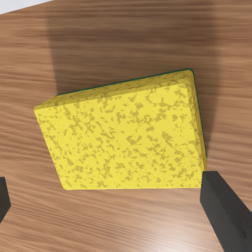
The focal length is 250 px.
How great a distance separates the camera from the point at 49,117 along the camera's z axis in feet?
0.566

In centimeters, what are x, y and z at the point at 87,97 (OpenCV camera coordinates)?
(-2.4, -1.8, 15.9)

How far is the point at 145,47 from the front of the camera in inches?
6.67

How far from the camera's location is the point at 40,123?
17.7 cm

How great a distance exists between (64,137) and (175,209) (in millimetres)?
112

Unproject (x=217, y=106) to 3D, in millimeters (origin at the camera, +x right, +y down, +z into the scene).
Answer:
(61, -13, 171)

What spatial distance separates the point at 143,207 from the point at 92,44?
14.2 centimetres

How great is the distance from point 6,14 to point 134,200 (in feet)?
0.603

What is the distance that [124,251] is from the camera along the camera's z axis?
9.99 inches

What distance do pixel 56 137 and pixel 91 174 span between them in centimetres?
3.6

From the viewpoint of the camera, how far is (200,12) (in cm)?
15.2

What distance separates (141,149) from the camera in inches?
6.33

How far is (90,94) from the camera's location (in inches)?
6.52

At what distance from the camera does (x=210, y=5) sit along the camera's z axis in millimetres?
149

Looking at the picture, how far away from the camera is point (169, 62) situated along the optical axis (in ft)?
0.554

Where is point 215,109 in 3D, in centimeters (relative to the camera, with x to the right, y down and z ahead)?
(5.9, -1.1, 17.2)

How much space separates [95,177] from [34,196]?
115 millimetres
